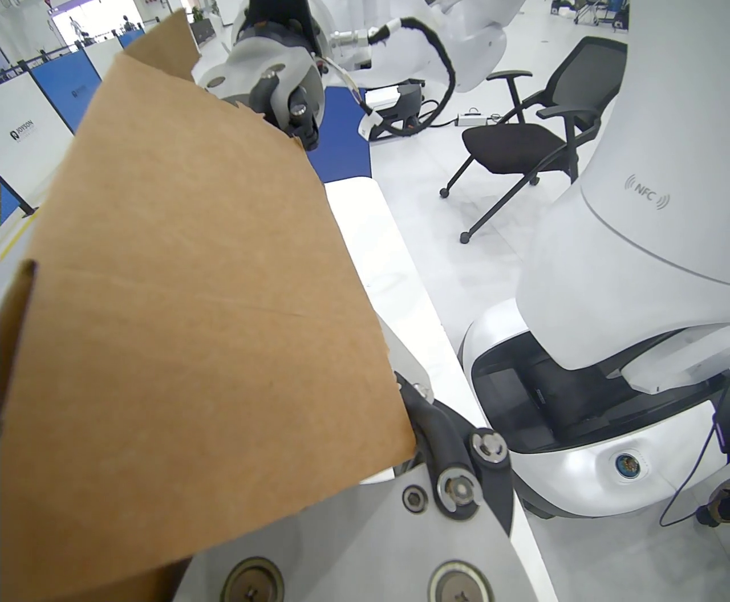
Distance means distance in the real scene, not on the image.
point [497, 463] / point [549, 65] distance ... 478.7 cm
measured depth of point [494, 285] ... 128.0 cm
farther one between point [409, 238] and point [497, 463] ... point [409, 238]
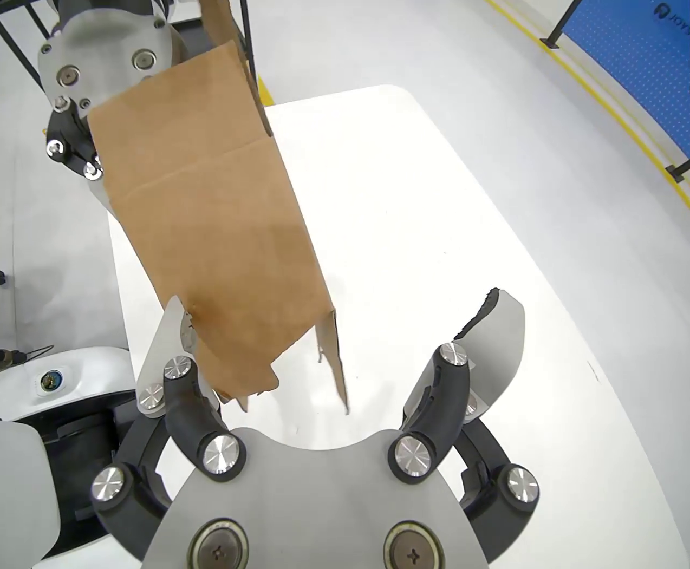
point [407, 49] / point [206, 317] distance ... 234.3 cm
measured depth of point [501, 41] ... 194.9 cm
farther one between point [321, 423] and point [512, 392] ... point [512, 392]
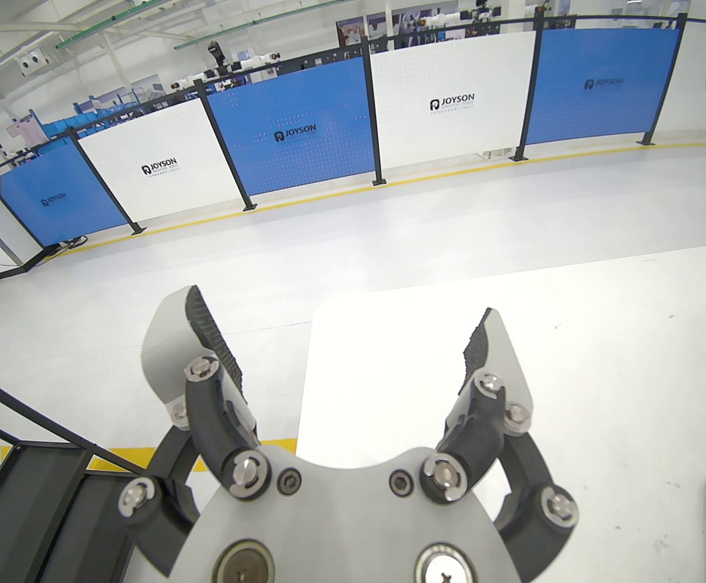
point [119, 294] / the desk seen at [383, 375] distance ... 245.2 cm
measured depth of the desk seen at [383, 375] ... 37.5 cm
farther one between point [119, 294] and point [129, 144] ... point [129, 144]
